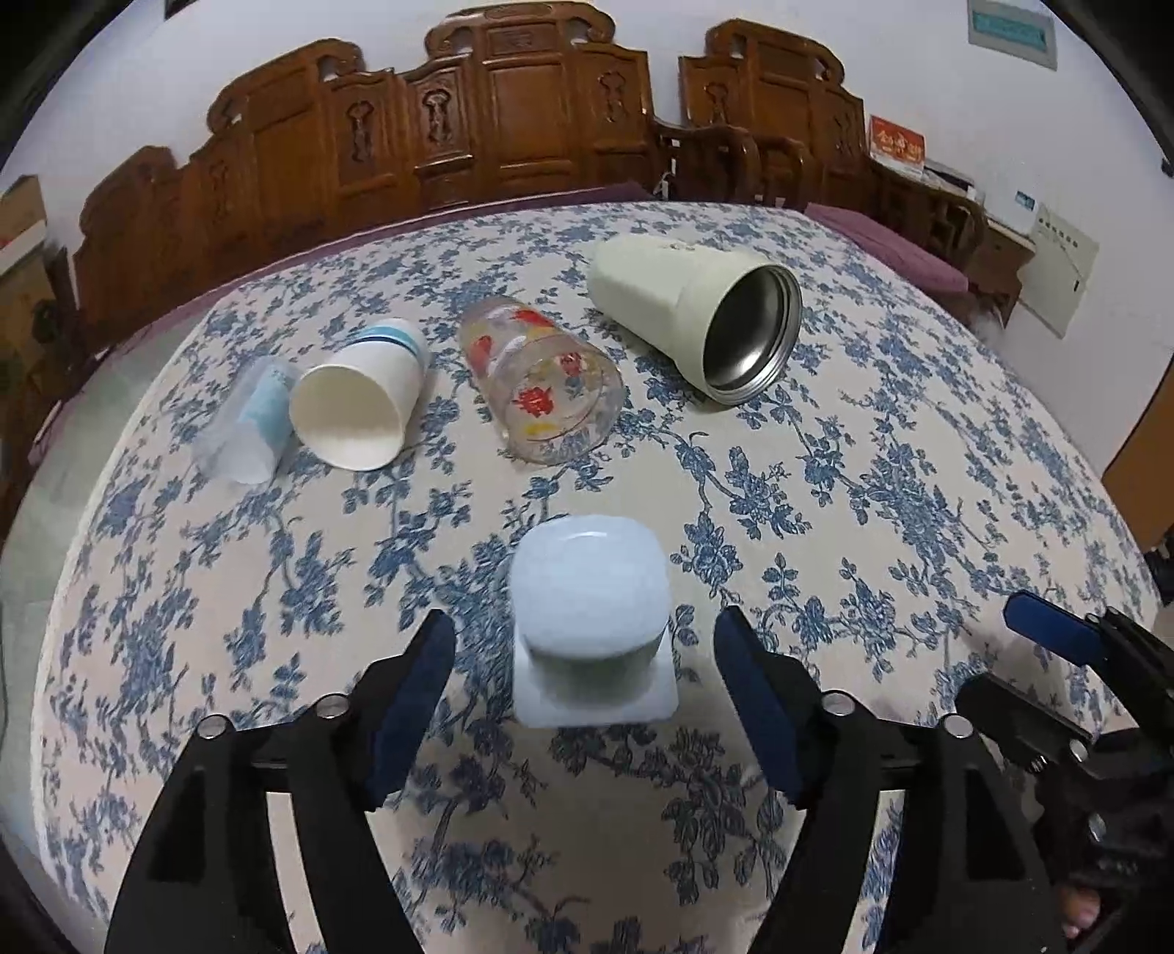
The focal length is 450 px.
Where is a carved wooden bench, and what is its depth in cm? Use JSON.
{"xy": [477, 139], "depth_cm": 91.3}
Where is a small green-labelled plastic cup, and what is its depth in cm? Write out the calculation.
Pixel: (591, 610)
Opposite edges: (514, 625), (671, 616)
Apparent size = √((671 − 514)² + (625 − 616)²) = 157 px
True size ≈ 4.3 cm
Distance from the camera = focal length × true size ÷ apparent size = 450 × 4.3 ÷ 157 = 12.3 cm
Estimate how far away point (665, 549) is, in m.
0.204
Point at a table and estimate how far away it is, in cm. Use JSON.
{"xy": [917, 477], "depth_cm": 22.8}
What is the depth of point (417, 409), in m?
0.272
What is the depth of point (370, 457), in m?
0.235
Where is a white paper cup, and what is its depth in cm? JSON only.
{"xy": [359, 406], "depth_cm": 21.4}
